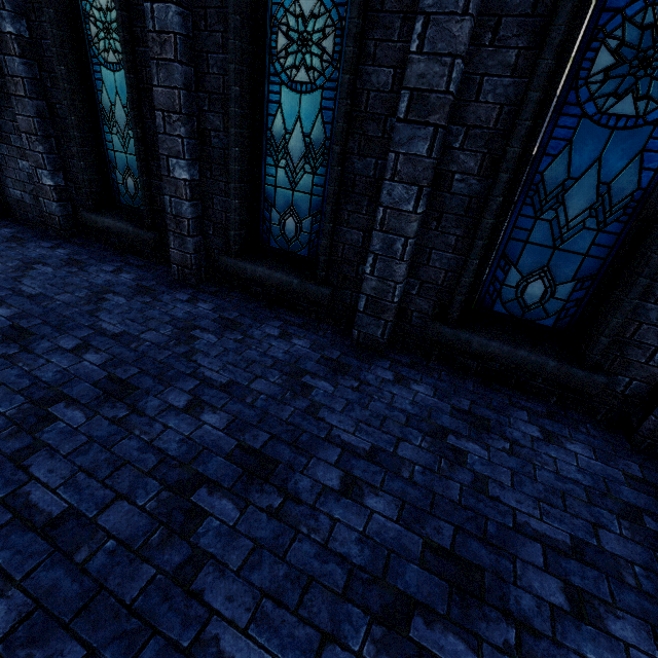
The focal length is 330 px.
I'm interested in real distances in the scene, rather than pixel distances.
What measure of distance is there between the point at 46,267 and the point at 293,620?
555 cm

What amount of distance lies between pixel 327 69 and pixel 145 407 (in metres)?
3.82

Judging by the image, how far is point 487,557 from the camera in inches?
83.7

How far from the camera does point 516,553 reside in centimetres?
217

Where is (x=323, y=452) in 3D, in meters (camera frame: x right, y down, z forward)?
(-0.05, 1.00, 2.65)

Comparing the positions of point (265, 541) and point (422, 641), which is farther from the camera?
point (265, 541)

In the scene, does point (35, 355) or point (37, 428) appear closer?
point (37, 428)

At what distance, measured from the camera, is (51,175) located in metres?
5.41

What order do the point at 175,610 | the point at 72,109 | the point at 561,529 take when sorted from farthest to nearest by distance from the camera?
the point at 72,109, the point at 561,529, the point at 175,610

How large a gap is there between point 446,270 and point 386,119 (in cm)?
163

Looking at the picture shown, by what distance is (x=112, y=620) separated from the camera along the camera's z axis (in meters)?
1.62

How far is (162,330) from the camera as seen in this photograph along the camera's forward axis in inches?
151

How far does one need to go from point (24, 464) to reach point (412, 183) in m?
3.77

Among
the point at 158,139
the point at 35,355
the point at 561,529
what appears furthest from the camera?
the point at 158,139

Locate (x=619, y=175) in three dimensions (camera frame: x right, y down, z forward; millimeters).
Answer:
(2528, -1338, 2863)

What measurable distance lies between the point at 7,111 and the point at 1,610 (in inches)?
276

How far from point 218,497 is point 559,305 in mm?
3670

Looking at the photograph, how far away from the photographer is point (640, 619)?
6.37 ft

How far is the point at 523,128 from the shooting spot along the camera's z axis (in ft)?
8.96

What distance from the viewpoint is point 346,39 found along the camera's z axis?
3012 mm

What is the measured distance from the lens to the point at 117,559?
184cm

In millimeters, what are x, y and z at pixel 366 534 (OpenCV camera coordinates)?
(245, 1338, 2146)

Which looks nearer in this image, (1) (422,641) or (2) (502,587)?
(1) (422,641)
